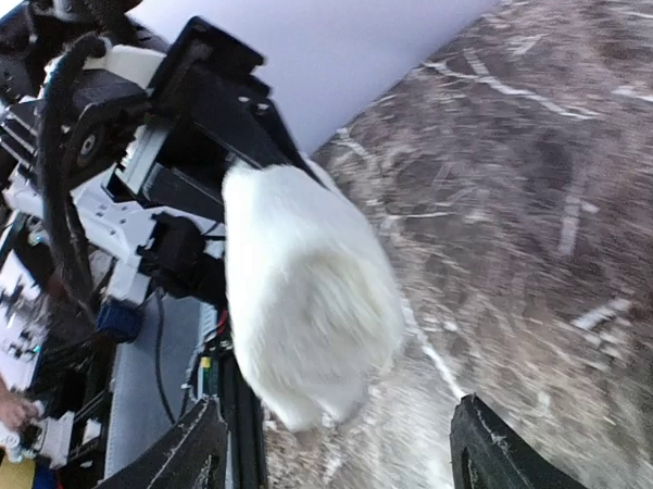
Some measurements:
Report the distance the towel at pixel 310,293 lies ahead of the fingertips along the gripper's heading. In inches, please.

0.9

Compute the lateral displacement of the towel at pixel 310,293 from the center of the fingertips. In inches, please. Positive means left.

0.3

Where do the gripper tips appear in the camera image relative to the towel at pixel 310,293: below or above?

below

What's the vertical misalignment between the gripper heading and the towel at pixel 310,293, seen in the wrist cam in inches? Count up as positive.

1.1

